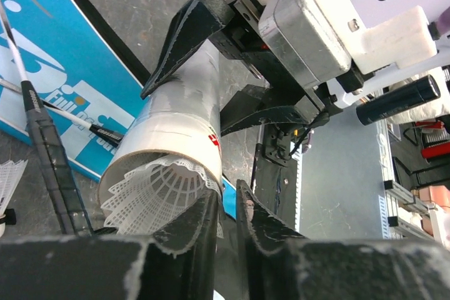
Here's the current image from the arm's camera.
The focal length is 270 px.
If the wrist rolled 180 degrees so the camera is upside down, would the white feather shuttlecock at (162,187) show up to the right or left of the black racket handle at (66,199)?

Left

To crop this photo so the black racket handle stays in but the white feather shuttlecock is cut off, which side should I trim from, right or left?

Right

If a depth cutoff kept only the closer of the black racket handle and the white feather shuttlecock, would the black racket handle be kept?

No

Pulled directly away from the camera, would the white feather shuttlecock lead the way ahead of the black racket handle?

No

